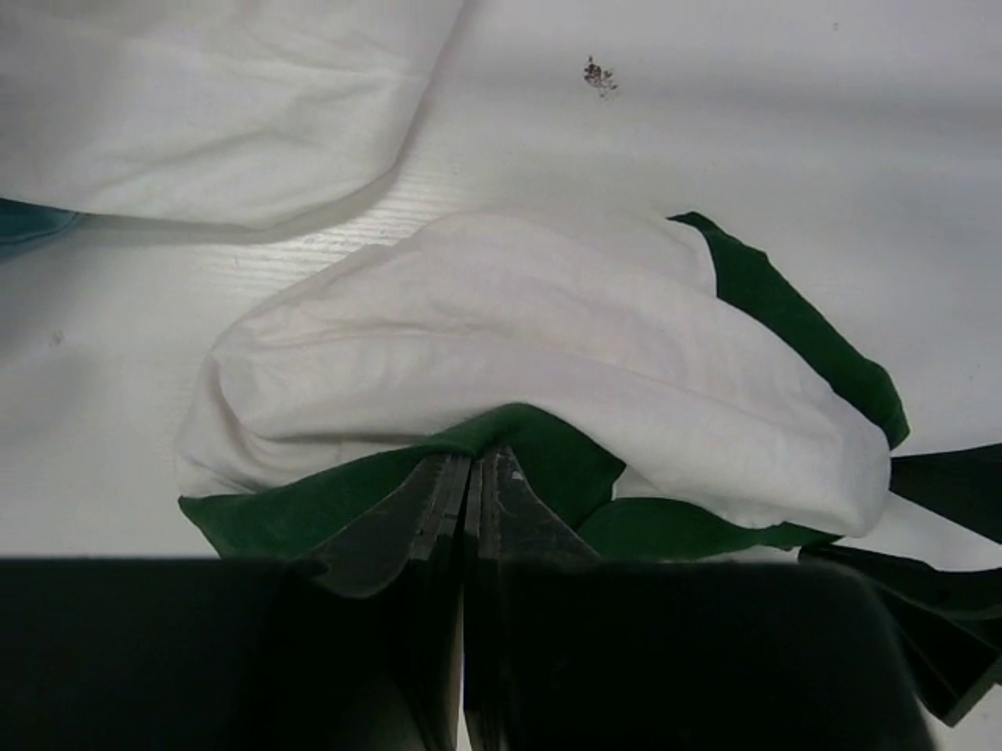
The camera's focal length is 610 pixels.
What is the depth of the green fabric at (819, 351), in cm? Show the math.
Physical size ≈ 15.1 cm
Endpoints: (680, 216), (906, 435)
Apparent size = √((906 - 680)² + (435 - 216)²) = 315 px
Depth = focal length × physical size / apparent size = 610 × 15.1 / 315 = 29.2 cm
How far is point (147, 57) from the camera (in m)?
0.250
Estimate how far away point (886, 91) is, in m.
0.339
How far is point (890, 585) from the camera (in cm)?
23.1
